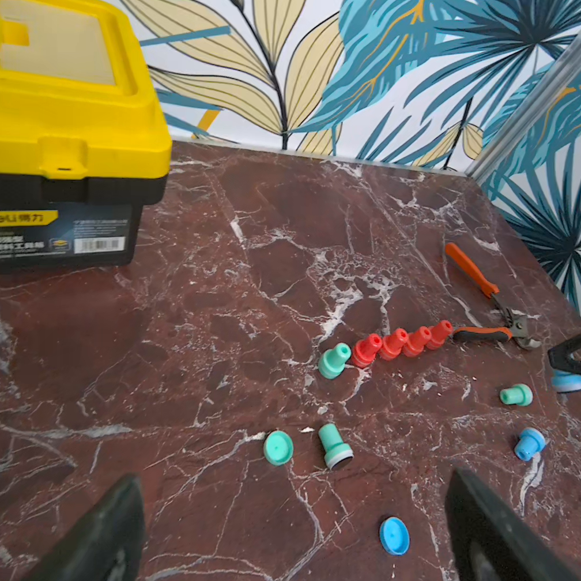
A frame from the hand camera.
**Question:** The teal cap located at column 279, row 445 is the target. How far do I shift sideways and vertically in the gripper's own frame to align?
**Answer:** Shift 0.6 inches left and 8.3 inches down.

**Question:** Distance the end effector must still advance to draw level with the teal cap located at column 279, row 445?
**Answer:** About 7.4 inches.

